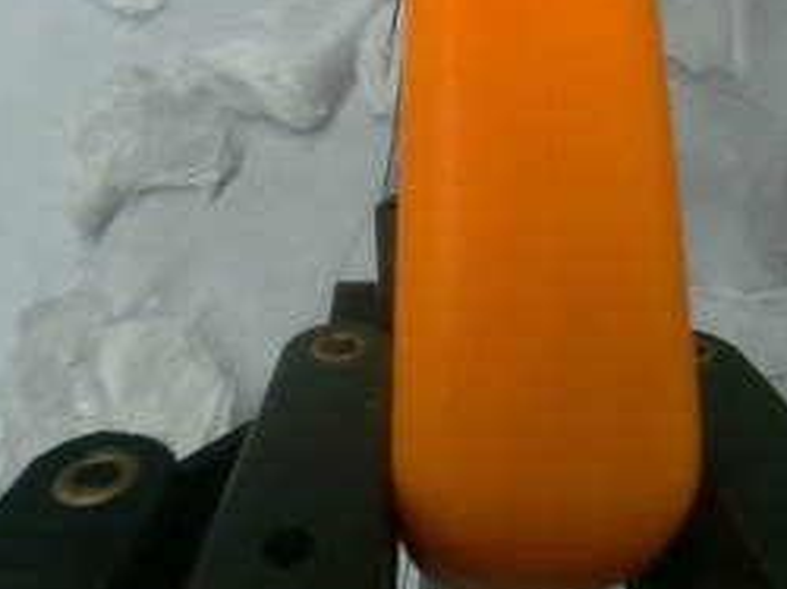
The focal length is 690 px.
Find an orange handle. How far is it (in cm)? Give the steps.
Position in the image: (546, 448)
Edges: (398, 270), (681, 270)
Size in the image = 681 - 398 = 283 px
True size: about 2.7 cm
Distance from the camera = focal length * true size / size in the image = 690 * 2.7 / 283 = 6.6 cm
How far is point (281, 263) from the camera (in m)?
0.182
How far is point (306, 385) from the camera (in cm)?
7.8
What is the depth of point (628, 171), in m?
0.066
